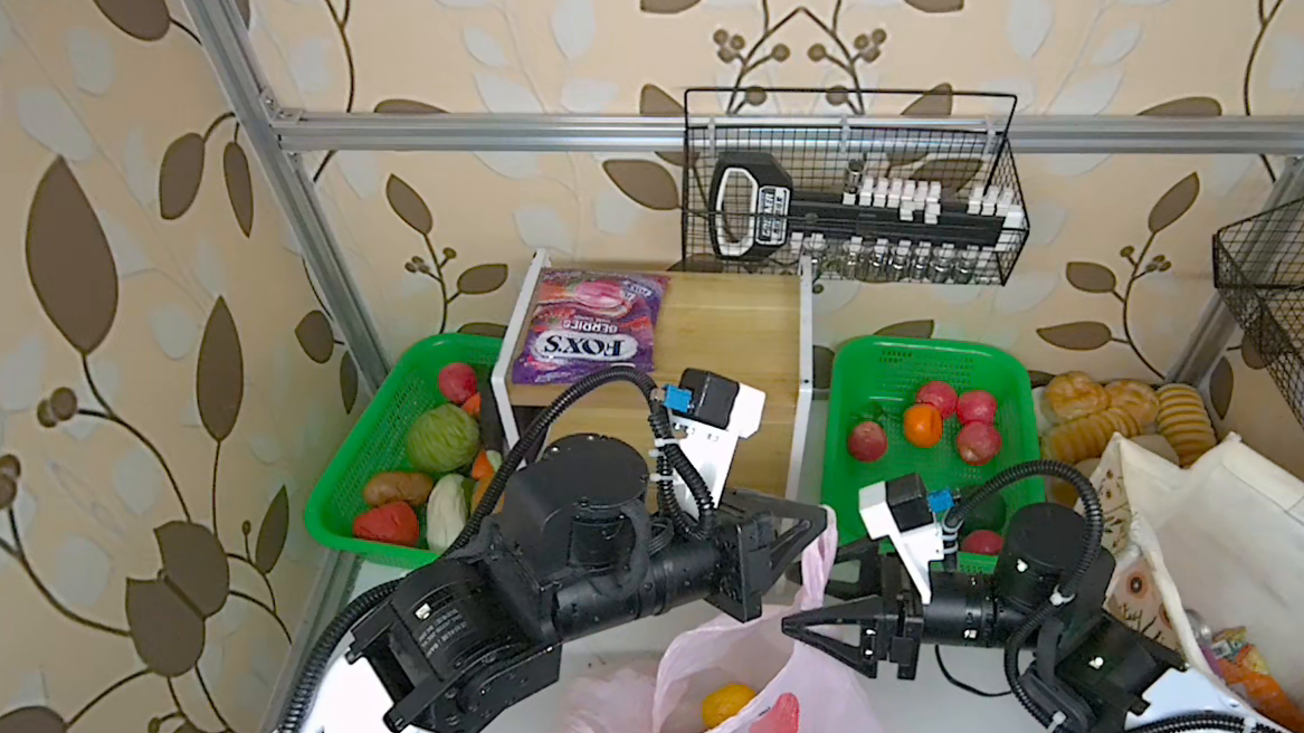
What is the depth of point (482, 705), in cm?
41.5
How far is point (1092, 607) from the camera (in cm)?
53.0
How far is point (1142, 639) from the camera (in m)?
0.577
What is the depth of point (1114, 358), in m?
1.199
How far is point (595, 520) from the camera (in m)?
0.405
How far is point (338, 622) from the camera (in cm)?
42.3
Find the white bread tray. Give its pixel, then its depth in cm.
(1081, 411), 115.0 cm
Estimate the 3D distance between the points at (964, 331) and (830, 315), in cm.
19.8
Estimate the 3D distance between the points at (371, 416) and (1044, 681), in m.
0.885
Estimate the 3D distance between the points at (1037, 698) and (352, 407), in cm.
100.9
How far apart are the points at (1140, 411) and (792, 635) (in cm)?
77.6
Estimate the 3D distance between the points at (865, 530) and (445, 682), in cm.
30.5
